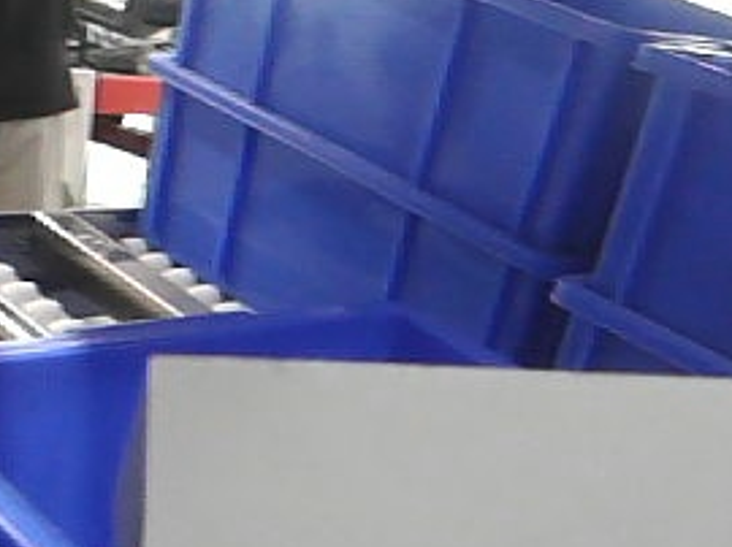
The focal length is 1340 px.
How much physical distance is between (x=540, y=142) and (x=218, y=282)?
35.6cm

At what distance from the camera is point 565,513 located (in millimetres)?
132

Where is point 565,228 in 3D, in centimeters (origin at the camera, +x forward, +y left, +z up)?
(94.2, -13.6, 3.0)

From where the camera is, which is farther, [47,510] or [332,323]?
[332,323]

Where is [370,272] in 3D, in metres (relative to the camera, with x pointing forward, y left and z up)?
(1.054, -0.003, 0.000)

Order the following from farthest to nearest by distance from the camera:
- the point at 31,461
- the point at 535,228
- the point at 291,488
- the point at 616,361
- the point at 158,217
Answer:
the point at 158,217 → the point at 535,228 → the point at 616,361 → the point at 31,461 → the point at 291,488

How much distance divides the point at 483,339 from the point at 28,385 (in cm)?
44.5

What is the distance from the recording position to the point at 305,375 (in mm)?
132

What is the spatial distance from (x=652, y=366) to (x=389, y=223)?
0.865 ft

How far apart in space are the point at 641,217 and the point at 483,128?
16.2cm

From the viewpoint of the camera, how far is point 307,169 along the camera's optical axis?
109.6 cm

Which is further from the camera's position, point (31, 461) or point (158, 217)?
point (158, 217)

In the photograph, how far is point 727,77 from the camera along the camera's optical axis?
32.53 inches

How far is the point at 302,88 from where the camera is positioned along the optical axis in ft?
3.637

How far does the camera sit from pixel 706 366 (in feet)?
2.706

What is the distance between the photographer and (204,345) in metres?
0.653

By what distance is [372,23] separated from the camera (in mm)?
1051

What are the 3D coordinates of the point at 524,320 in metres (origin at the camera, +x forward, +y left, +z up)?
(0.950, -0.110, -0.034)

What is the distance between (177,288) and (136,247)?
0.461ft

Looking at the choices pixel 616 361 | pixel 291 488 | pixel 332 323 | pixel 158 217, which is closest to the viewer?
pixel 291 488

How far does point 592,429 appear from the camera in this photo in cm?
13.6

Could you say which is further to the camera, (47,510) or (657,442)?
(47,510)
